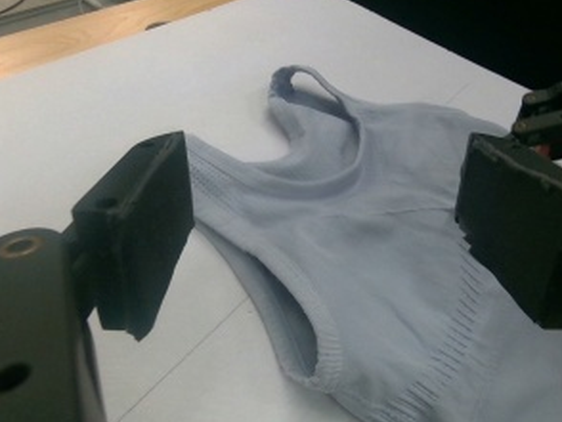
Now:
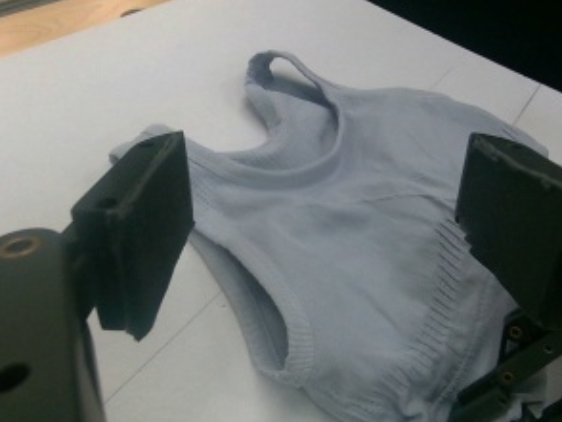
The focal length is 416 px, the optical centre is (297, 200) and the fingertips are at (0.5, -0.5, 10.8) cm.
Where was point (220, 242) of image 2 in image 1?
[248, 250]
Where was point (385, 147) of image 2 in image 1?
[405, 161]
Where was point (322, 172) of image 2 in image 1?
[345, 184]
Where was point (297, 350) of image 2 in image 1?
[326, 357]
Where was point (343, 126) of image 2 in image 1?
[364, 140]
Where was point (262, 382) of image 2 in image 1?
[290, 387]
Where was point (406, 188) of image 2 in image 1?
[428, 201]
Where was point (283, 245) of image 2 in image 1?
[311, 254]
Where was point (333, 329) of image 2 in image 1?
[359, 336]
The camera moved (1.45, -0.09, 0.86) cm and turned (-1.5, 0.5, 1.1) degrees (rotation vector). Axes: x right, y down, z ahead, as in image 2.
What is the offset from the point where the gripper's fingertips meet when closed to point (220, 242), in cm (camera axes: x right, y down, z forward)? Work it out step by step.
In image 1: (248, 250)
Lens distortion: small
Corrected for the turn = (248, 250) rotated by (1.5, -0.5, -1.1) degrees = (245, 240)
Disparity in x = 245 - 220 = 25 px
Pixels from centre = 245 - 297 = -52 px
Depth = (focal length · move right - pixels from centre · move ahead) / disparity = (416 · 1.45 - (-52) · 0.86) / 25 = (603.2 - (-44.72)) / 25 = 647.92 / 25 = 25.9 cm
Right of the camera = (x - centre x) · depth / focal length = (220 - 297) · 25.9 / 416 = -4.8 cm
Down from the camera = (y - centre y) · depth / focal length = (242 - 200) · 25.9 / 416 = 2.6 cm
Offset = (right, down, depth) - fingertips = (-4.8, 2.6, 25.9) - (0.5, -0.5, 10.8) = (-5.3, 3.1, 15.1) cm
Would closing now pinch that exact spot? no
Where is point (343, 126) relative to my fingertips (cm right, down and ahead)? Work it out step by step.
In image 1: (364, 140)
Lens distortion: small
Corrected for the turn = (364, 140) rotated by (1.5, -0.5, -1.1) degrees = (359, 128)
Disparity in x = 359 - 343 = 16 px
Pixels from centre = 359 - 297 = 62 px
Depth = (focal length · move right - pixels from centre · move ahead) / disparity = (416 · 1.45 - 62 · 0.86) / 16 = (603.2 - 53.32) / 16 = 549.88 / 16 = 34.4 cm
Right of the camera = (x - centre x) · depth / focal length = (343 - 297) · 34.4 / 416 = 3.8 cm
Down from the camera = (y - centre y) · depth / focal length = (126 - 200) · 34.4 / 416 = -6.1 cm
Offset = (right, down, depth) - fingertips = (3.8, -6.1, 34.4) - (0.5, -0.5, 10.8) = (3.3, -5.6, 23.6) cm
Would closing now pinch that exact spot? no
